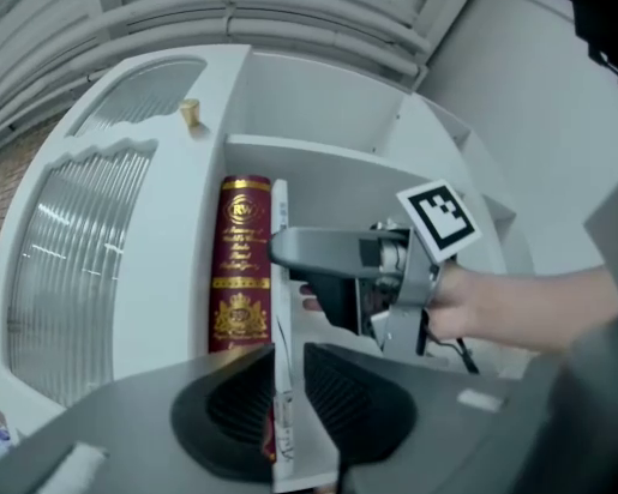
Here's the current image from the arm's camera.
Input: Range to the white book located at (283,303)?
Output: 13.1 cm
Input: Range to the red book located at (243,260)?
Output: 12.7 cm
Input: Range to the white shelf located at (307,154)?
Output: 19.0 cm
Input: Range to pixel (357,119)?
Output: 44.9 cm
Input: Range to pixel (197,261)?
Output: 10.4 cm
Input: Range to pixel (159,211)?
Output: 10.4 cm
